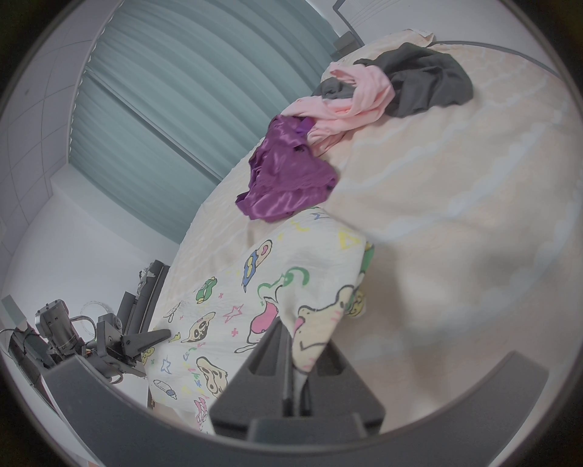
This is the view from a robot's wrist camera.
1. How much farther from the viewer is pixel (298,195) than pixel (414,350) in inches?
Around 5.2 in deeper.
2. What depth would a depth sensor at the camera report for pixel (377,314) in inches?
3.7 in or so.
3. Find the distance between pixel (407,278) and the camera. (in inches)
Pixel (407,278) sits about 3.7 in away.
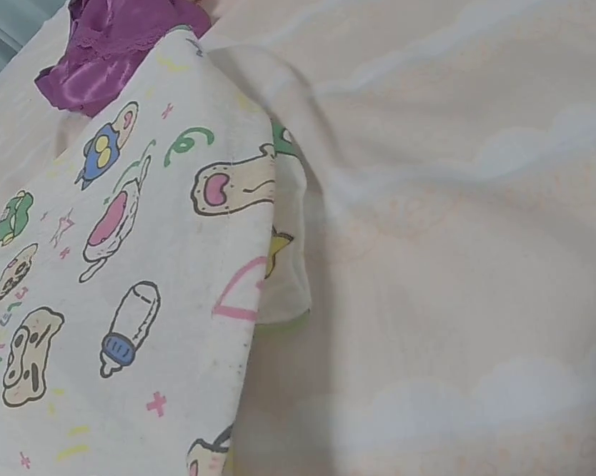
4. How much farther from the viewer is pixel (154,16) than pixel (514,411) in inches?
Around 6.3 in deeper.
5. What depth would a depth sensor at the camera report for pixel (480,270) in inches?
4.3 in or so.
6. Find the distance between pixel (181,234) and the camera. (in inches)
Pixel (181,234) sits about 4.9 in away.
